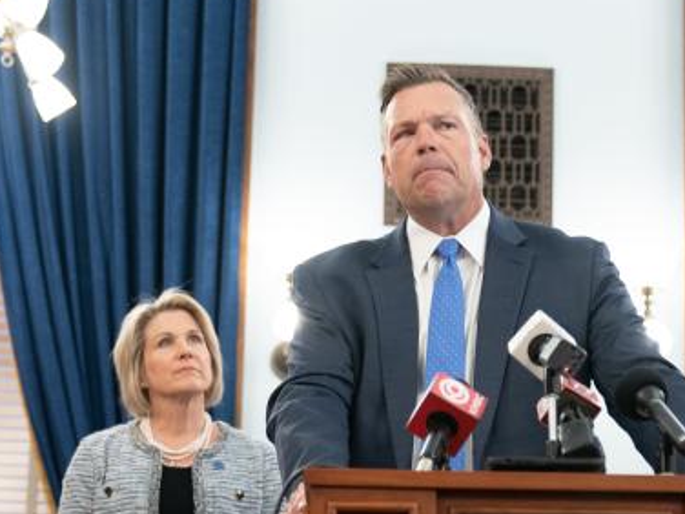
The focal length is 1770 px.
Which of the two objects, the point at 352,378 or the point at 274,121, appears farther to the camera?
the point at 274,121

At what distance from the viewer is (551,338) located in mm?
2232

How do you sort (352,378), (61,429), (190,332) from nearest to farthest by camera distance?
(352,378) < (190,332) < (61,429)

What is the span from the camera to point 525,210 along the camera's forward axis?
568 centimetres

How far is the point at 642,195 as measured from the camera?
572 cm

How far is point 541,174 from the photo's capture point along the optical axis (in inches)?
224

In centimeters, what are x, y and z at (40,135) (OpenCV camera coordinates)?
(-95, -38, 571)

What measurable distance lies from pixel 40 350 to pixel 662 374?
3.49 metres

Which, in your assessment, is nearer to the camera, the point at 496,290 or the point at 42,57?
the point at 496,290

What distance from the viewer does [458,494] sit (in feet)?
6.62

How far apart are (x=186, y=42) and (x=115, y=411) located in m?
1.20

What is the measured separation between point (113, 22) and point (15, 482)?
1.50 metres

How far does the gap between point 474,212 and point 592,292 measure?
0.73 feet

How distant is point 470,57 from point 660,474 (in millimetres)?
3825

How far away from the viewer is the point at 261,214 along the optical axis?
224 inches

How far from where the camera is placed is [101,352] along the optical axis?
18.2 feet

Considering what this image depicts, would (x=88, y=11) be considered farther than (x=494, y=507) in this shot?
Yes

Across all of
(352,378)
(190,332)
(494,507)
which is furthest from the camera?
(190,332)

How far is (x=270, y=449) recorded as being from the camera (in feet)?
13.5

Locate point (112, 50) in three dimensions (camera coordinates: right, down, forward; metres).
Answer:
(-0.73, -0.66, 5.75)

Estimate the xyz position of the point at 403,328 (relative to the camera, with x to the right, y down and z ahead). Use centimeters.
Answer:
(9, 11, 264)

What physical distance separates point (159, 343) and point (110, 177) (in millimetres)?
1646

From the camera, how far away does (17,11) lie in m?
4.59
